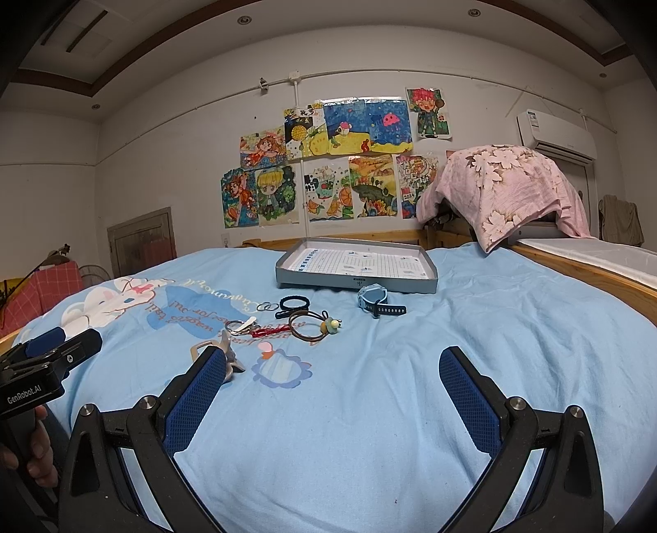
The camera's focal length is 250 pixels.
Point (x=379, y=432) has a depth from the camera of 6.5 in.
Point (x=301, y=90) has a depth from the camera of 49.9 in.
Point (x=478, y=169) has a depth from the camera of 25.8 in.
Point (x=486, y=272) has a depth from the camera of 18.7 in.
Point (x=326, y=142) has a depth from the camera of 52.7 in.
